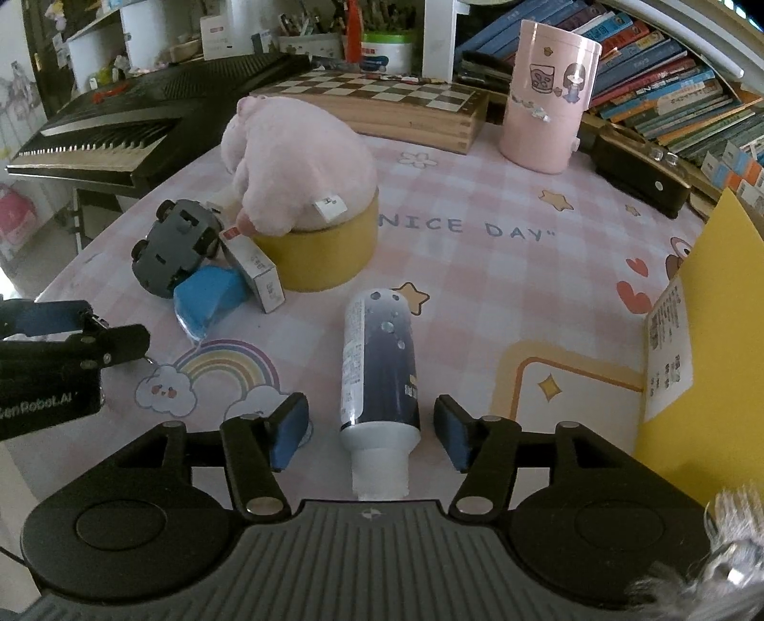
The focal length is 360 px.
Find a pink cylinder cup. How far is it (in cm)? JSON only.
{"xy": [555, 63], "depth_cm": 23.7}
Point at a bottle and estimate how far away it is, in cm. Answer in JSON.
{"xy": [380, 408], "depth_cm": 12.1}
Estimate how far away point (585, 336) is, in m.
0.193
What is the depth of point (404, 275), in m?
0.224
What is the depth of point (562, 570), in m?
0.037
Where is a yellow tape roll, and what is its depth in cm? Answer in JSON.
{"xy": [322, 259], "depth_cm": 19.9}
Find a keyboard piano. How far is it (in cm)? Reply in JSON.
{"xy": [115, 141], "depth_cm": 39.6}
